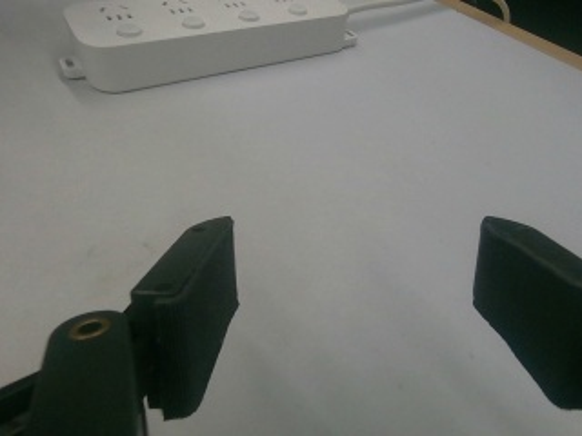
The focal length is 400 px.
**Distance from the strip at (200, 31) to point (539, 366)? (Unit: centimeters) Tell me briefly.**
About 26.2 cm apart.

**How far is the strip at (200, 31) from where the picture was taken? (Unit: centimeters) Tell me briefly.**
Estimated at 26.1 cm.

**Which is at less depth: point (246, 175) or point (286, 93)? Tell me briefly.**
Closer: point (246, 175)

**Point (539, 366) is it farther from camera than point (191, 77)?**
No.

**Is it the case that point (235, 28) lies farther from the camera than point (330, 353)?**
Yes.

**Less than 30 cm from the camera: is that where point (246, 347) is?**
Yes.

